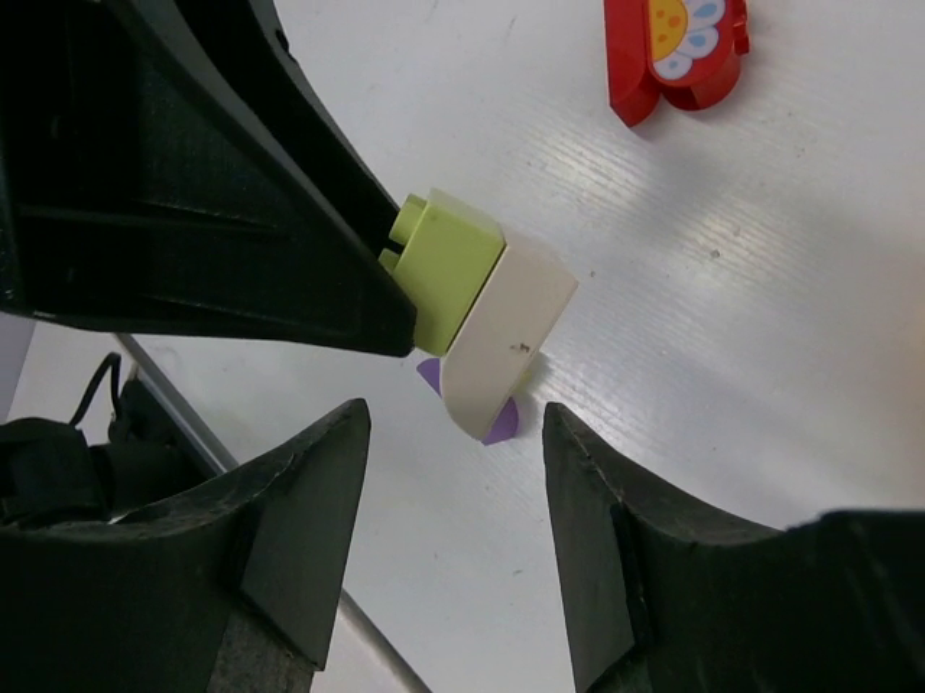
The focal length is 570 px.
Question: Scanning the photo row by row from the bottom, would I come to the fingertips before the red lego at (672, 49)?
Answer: Yes.

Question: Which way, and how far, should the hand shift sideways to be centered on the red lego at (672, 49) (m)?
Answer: 0.096 m right.

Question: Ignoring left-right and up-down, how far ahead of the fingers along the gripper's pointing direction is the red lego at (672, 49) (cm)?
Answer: ~19.0 cm.

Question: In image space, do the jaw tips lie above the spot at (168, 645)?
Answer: Yes.

